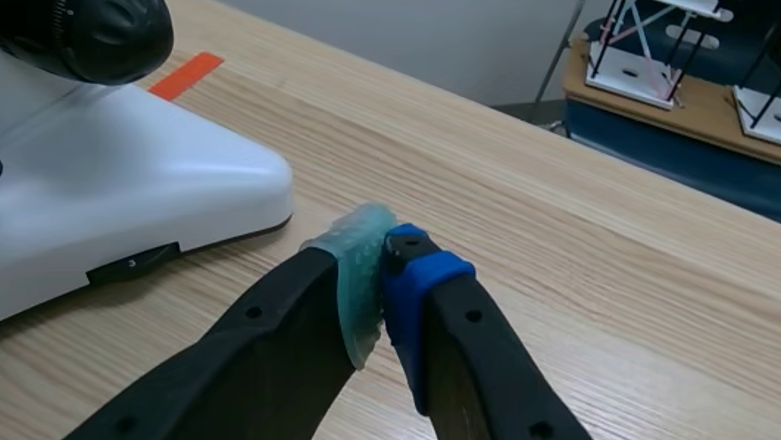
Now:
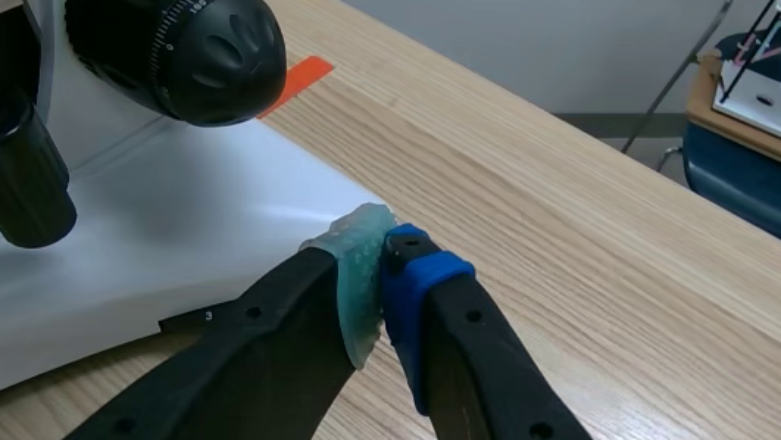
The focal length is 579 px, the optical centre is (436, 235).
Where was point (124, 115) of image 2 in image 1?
[33, 91]
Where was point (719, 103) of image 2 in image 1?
[591, 79]
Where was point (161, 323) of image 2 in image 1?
[88, 274]
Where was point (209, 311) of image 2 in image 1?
[133, 259]
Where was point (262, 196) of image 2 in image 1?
[168, 154]
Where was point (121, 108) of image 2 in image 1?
[30, 84]
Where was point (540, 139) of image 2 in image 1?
[415, 102]
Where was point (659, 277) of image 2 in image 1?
[526, 198]
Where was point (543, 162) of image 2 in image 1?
[419, 120]
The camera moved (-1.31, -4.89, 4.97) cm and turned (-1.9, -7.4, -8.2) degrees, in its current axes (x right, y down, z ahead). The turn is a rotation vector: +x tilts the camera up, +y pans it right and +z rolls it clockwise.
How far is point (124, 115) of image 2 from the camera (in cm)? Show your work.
Match in image 1: (33, 91)
Lens distortion: small
With the camera's turn undone = (33, 91) rotated by (1.9, 7.4, 8.2) degrees = (155, 34)
Parallax in y = 34 - 115 = -81 px
Pixels from centre = 34 - 235 = -201 px
Depth = (focal length * move down - pixels from centre * move ahead) / parallax = (579 * (-4.89) - (-201) * 4.97) / (-81) = (-2831.31 - (-998.97)) / (-81) = -1832.34 / (-81) = 22.6 cm
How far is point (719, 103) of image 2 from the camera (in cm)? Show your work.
Match in image 1: (591, 79)
Lens distortion: small
With the camera's turn undone = (591, 79) rotated by (1.9, 7.4, 8.2) degrees = (700, 81)
Parallax in y = 81 - 103 = -22 px
Pixels from centre = 81 - 235 = -154 px
Depth = (focal length * move down - pixels from centre * move ahead) / parallax = (579 * (-4.89) - (-154) * 4.97) / (-22) = (-2831.31 - (-765.38)) / (-22) = -2065.93 / (-22) = 93.9 cm
